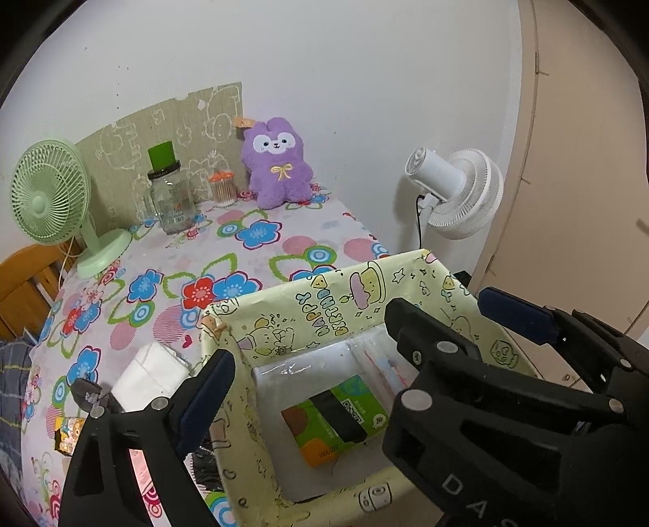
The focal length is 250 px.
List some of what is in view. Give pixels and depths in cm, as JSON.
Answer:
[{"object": "box", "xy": [284, 300], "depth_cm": 18.1}]

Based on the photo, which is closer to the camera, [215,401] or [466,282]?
[215,401]

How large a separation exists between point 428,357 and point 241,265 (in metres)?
0.33

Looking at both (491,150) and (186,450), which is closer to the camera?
(186,450)

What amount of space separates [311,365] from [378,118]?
66.2 centimetres

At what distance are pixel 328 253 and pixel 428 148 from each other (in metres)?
0.61

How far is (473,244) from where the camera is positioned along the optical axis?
1.12 metres

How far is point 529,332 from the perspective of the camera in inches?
3.92

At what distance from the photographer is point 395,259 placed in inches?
8.04

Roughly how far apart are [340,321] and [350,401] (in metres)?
0.07

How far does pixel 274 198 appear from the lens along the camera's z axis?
476 mm

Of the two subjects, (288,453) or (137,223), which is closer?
(288,453)

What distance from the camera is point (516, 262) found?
91.7cm

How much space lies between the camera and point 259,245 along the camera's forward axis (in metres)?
0.39

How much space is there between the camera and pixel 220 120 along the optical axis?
0.45 metres

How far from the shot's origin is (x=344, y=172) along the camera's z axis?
2.167 ft

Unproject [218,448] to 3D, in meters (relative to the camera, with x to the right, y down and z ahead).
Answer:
(-0.055, 0.083, 0.097)

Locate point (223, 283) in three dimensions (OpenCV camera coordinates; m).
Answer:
(-0.146, 0.000, 0.331)
